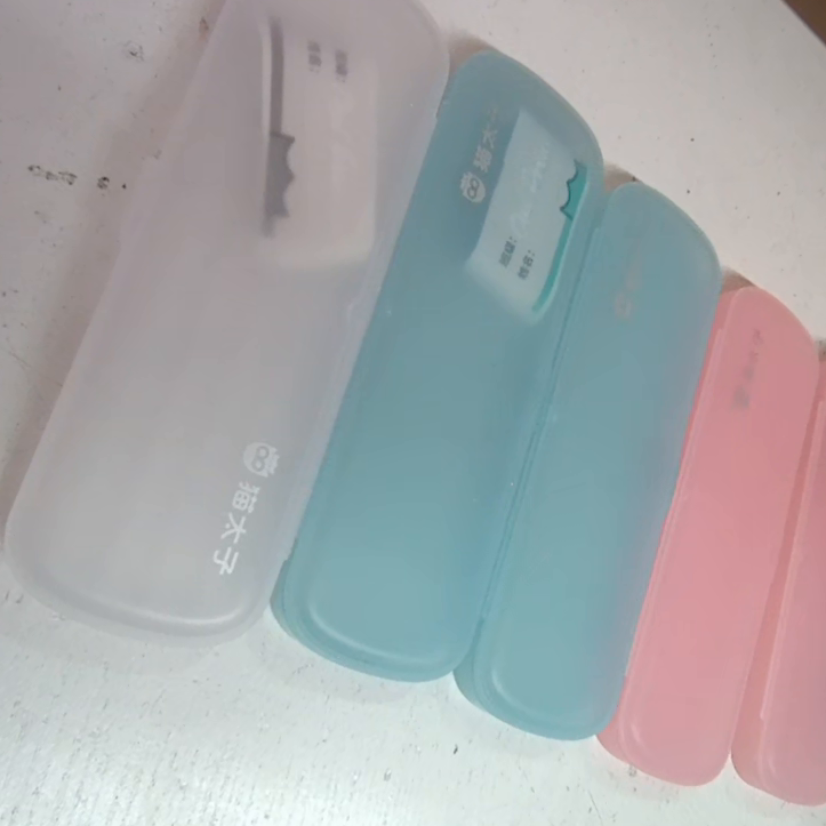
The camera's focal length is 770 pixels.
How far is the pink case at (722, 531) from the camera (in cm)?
35.0
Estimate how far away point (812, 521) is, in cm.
40.3
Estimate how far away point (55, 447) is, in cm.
21.3
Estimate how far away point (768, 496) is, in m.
0.383
